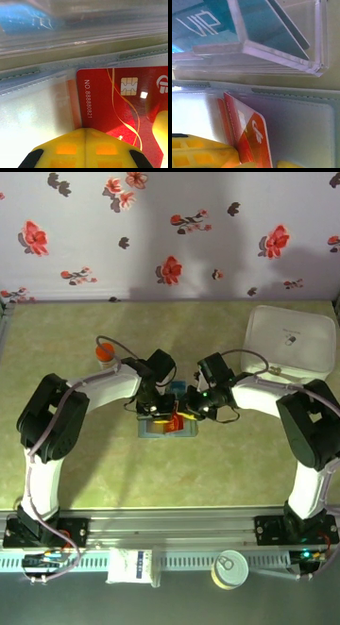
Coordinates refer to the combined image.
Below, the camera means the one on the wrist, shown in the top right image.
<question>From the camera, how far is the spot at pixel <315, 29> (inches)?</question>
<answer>About 3.1in</answer>
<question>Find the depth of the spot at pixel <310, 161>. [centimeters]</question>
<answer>About 9.8cm</answer>
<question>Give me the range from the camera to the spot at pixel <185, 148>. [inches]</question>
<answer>About 4.5in</answer>
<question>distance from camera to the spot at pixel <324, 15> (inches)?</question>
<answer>About 3.0in</answer>
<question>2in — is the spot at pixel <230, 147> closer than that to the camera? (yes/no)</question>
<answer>No</answer>
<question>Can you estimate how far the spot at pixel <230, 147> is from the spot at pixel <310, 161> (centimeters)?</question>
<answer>About 5.5cm</answer>
